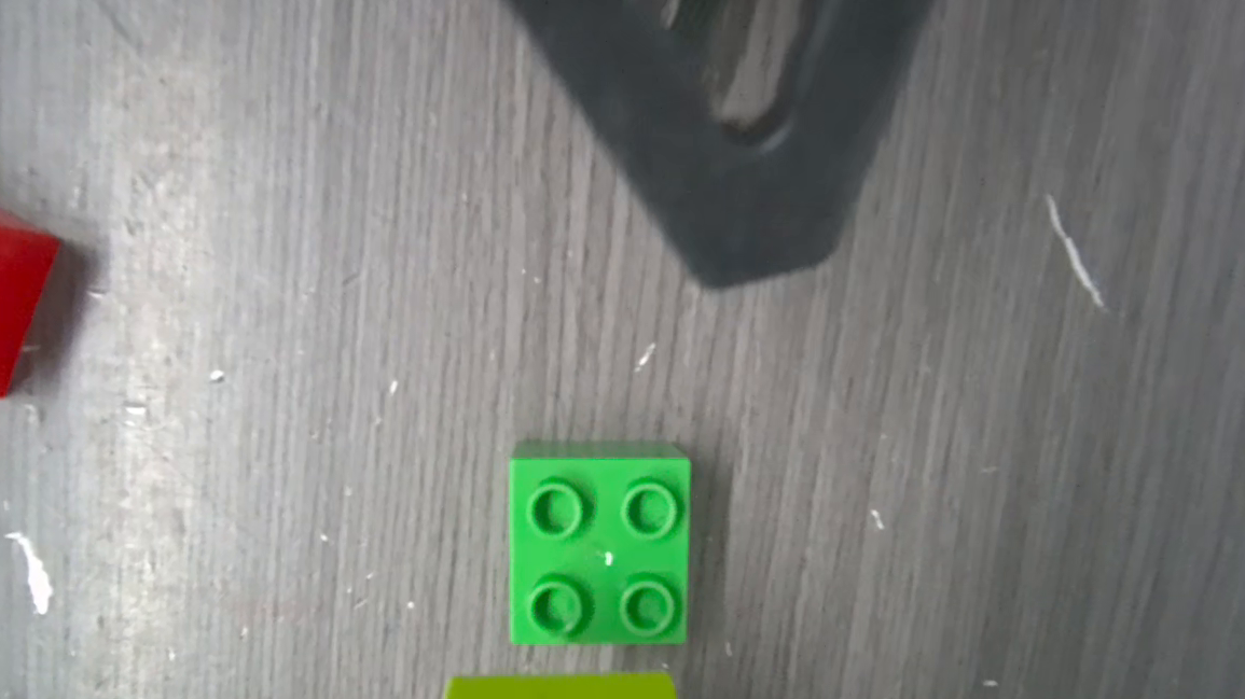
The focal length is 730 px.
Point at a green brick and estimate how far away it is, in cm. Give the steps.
Position in the image: (599, 500)
Edges: (510, 543), (688, 543)
Span in pixels = 688 - 510 = 178 px
Real span: about 3.1 cm
Distance from the camera = focal length * real span / span in pixels = 730 * 3.1 / 178 = 12.7 cm
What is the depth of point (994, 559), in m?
0.15
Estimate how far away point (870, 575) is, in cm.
14.9
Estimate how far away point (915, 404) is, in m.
0.14
